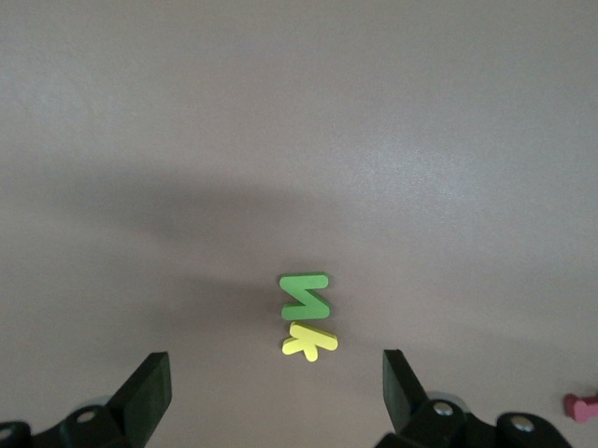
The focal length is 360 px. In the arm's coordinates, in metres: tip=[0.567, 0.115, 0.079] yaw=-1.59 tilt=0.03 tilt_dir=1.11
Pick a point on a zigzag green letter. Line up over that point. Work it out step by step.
Zigzag green letter: pixel (305, 294)
Where the gripper would land: (287, 301)
Gap right in the picture ≈ 0.012 m
Gap up in the picture ≈ 0.006 m
Picture right, in the arm's axes = (cos(yaw), sin(yaw)) = (cos(-1.59), sin(-1.59)) = (-0.019, -1.000)
Picture up, in the arm's axes = (-sin(yaw), cos(yaw)) = (1.000, -0.019)
Move = gap right · picture right + gap up · picture up = 0.012 · (-0.019, -1.000) + 0.006 · (1.000, -0.019) = (0.006, -0.012) m
Target = tip + move = (0.567, 0.115) + (0.006, -0.012) = (0.573, 0.103) m
Distance to move = √(0.006² + (-0.012)²) = 0.013 m
Lined up already (within 0.02 m)? 0.013 < 0.02, so yes
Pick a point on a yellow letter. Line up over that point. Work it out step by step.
Yellow letter: pixel (310, 342)
Where the gripper would land: (287, 301)
Gap right in the picture ≈ 0.016 m
Gap up in the picture ≈ -0.027 m
Picture right, in the arm's axes = (cos(yaw), sin(yaw)) = (cos(-1.59), sin(-1.59)) = (-0.019, -1.000)
Picture up, in the arm's axes = (-sin(yaw), cos(yaw)) = (1.000, -0.019)
Move = gap right · picture right + gap up · picture up = 0.016 · (-0.019, -1.000) + (-0.027) · (1.000, -0.019) = (-0.027, -0.015) m
Target = tip + move = (0.567, 0.115) + (-0.027, -0.015) = (0.540, 0.100) m
Distance to move = √((-0.027)² + (-0.015)²) = 0.031 m
Lined up already (within 0.02 m)? 0.031 ≥ 0.02, so no
